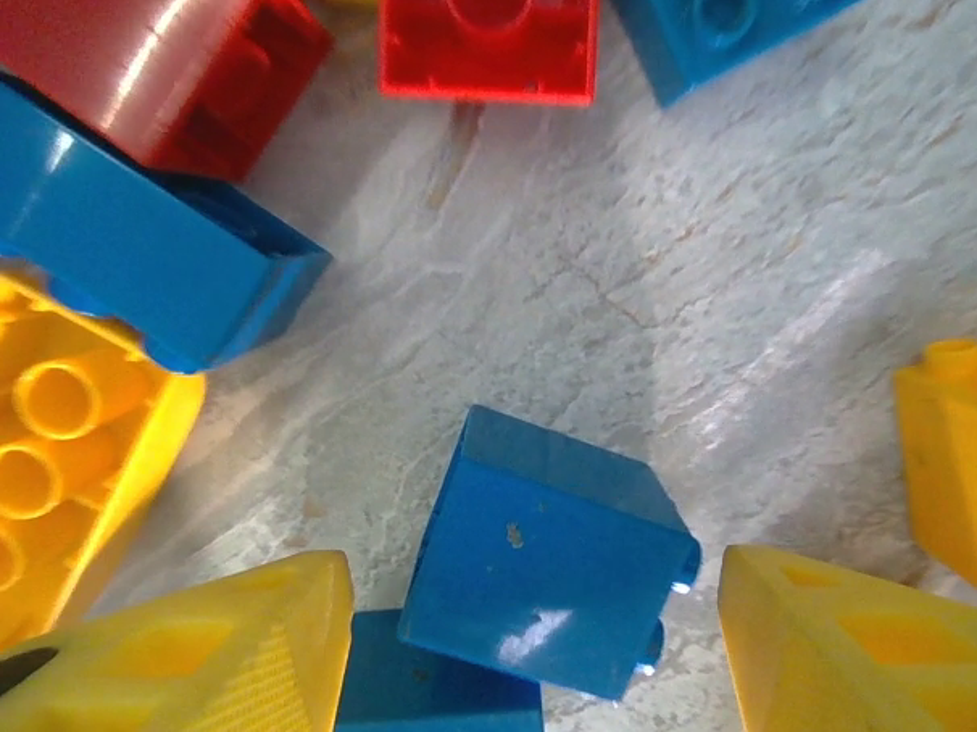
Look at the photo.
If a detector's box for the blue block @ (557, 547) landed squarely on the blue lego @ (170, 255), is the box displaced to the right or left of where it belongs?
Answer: Left
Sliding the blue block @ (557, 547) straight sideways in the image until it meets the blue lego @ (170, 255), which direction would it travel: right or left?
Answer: Left
